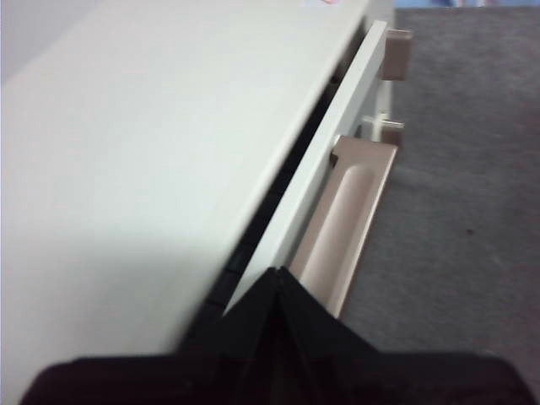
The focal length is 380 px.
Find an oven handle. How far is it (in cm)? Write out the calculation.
Position in the image: (346, 229)
Opposite edges: (313, 213), (367, 232)
Size in the image = sqrt((367 - 313)^2 + (232 - 213)^2) = 57 px
Real size: about 2.2 cm
Depth = focal length * real size / size in the image = 380 * 2.2 / 57 = 14.7 cm
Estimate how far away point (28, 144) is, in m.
0.19
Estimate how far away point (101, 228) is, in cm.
15.8
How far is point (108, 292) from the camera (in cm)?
14.3
